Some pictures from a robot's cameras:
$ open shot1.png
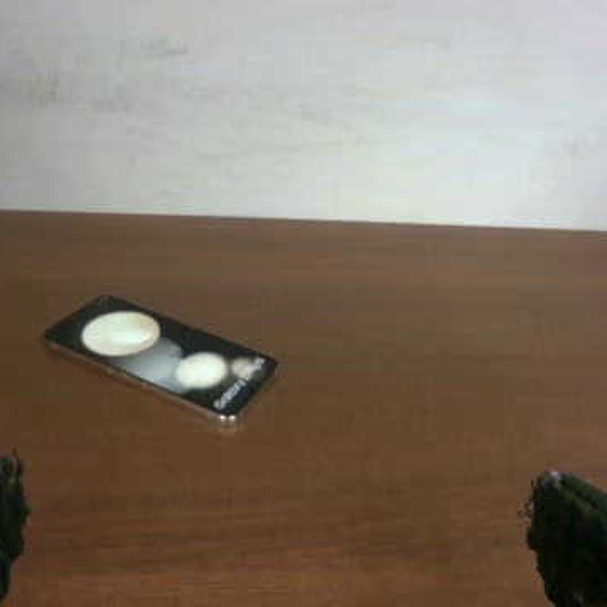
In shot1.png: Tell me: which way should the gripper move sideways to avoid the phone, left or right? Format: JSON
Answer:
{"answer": "right"}
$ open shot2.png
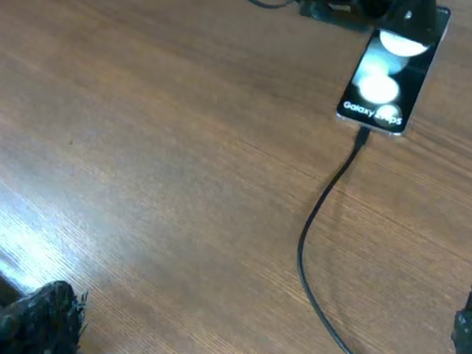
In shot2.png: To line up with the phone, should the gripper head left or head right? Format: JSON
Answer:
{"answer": "right"}
